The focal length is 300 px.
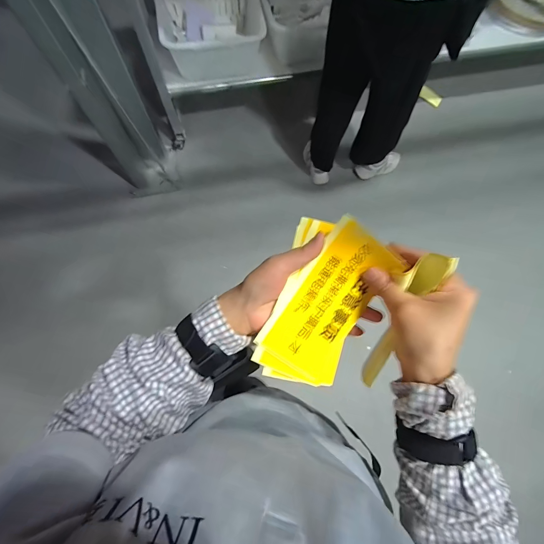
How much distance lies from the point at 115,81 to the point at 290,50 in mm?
719

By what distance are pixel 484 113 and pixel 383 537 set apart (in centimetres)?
262.5

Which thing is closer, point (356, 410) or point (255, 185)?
point (356, 410)

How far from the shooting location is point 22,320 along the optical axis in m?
1.598

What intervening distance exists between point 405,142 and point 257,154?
770mm

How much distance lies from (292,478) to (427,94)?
2092mm

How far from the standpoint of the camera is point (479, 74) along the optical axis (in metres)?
1.823

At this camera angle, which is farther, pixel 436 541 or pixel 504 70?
pixel 504 70

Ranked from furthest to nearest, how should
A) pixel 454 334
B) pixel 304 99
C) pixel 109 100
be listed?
pixel 304 99 → pixel 109 100 → pixel 454 334

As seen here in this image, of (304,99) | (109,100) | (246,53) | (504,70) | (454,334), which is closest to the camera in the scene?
(454,334)

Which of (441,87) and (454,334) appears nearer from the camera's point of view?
(454,334)

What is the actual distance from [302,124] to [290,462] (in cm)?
153.3

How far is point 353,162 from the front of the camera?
1.454 m

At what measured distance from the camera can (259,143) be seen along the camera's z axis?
153.2cm

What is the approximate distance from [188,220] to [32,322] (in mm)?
1030

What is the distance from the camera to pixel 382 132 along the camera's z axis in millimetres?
1227

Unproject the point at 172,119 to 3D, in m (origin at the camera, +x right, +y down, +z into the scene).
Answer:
(-0.460, -0.703, 1.371)

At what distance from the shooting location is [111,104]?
1.086 metres

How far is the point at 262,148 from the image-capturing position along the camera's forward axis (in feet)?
5.053

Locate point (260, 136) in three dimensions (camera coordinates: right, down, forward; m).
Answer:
(-0.059, -0.695, 1.518)

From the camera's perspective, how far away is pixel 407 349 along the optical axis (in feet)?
0.834

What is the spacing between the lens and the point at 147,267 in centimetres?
145.4

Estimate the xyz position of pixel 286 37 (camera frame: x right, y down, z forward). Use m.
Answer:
(0.060, -0.976, 1.233)
